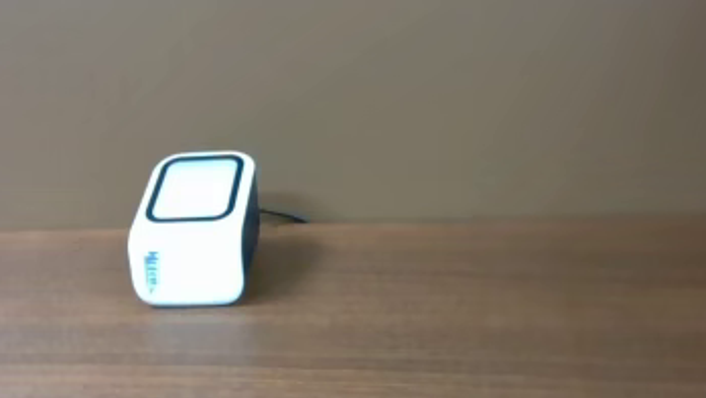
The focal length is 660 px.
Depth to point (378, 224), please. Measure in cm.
Estimated at 63.2 cm.
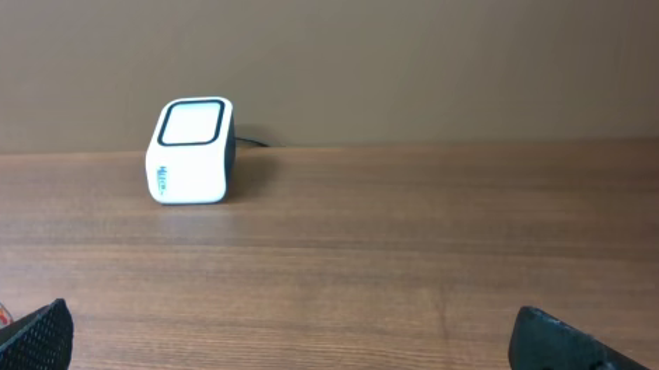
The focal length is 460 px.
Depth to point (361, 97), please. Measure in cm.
Estimated at 60.4 cm.
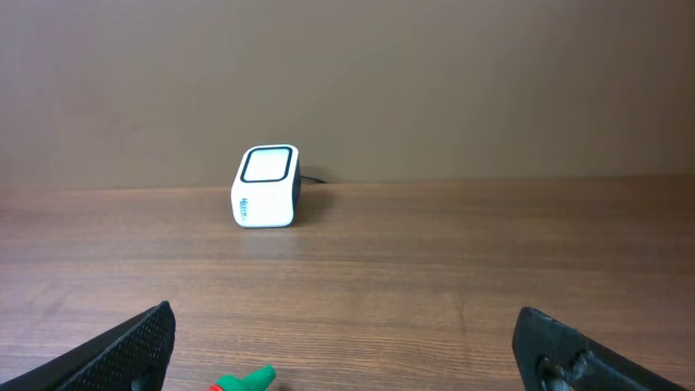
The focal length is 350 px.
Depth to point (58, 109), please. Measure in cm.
Estimated at 64.0 cm.
